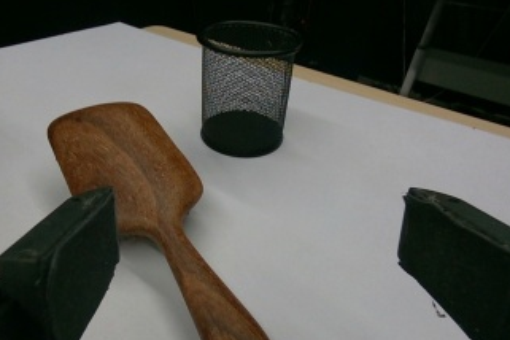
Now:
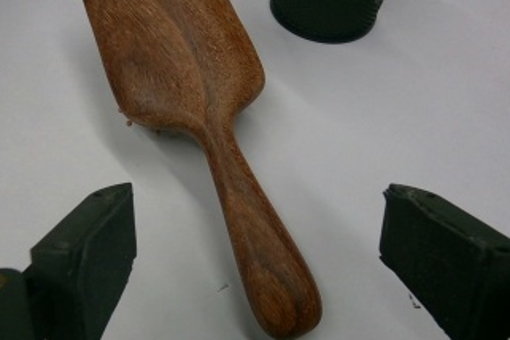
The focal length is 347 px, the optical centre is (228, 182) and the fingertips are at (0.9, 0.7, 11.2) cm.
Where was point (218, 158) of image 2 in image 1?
[172, 249]
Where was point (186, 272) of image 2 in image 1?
out of view
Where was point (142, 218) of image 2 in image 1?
[110, 316]
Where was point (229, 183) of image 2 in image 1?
[183, 267]
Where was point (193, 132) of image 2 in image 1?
[149, 233]
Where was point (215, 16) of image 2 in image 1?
[158, 146]
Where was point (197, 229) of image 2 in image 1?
[161, 317]
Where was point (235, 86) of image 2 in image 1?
[180, 193]
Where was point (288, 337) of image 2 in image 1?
out of view
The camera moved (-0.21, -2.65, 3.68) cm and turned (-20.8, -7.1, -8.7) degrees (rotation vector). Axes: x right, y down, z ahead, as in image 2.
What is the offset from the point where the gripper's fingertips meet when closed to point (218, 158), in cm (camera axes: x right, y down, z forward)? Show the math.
In image 1: (172, 249)
Lens distortion: small
Without the rotation = (172, 249) rotated by (20.8, 7.1, 8.7) degrees = (216, 116)
Parallax in y = 116 − 158 = -42 px
Pixels from centre = 116 − 182 = -66 px
Depth = (focal length × move down − pixels from centre × move ahead) ÷ parallax = (347 × (-2.65) − (-66) × 3.68) ÷ (-42) = (-919.55 − (-242.88)) ÷ (-42) = -676.67 ÷ (-42) = 16.1 cm
Right of the camera = (x − centre x) × depth ÷ focal length = (218 − 228) × 16.1 ÷ 347 = -0.5 cm
Down from the camera = (y − centre y) × depth ÷ focal length = (158 − 182) × 16.1 ÷ 347 = -1.1 cm
Offset = (right, down, depth) − fingertips = (-0.5, -1.1, 16.1) − (0.9, 0.7, 11.2) = (-1.4, -1.8, 4.9) cm
If I closed now, would that point be between the fingertips? no
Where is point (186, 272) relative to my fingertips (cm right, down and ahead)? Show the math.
In image 1: out of view, so can't triangulate
Depth by eye ≈ 16.4 cm
Right of the camera = (x − centre x) × depth ÷ focal length = (186 − 228) × 16.4 ÷ 347 = -2.0 cm
Down from the camera = (y − centre y) × depth ÷ focal length = (272 − 182) × 16.4 ÷ 347 = 4.3 cm
Offset = (right, down, depth) − fingertips = (-2.0, 4.3, 16.4) − (0.9, 0.7, 11.2) = (-2.9, 3.6, 5.2) cm
If I closed now, would that point be between the fingertips? no
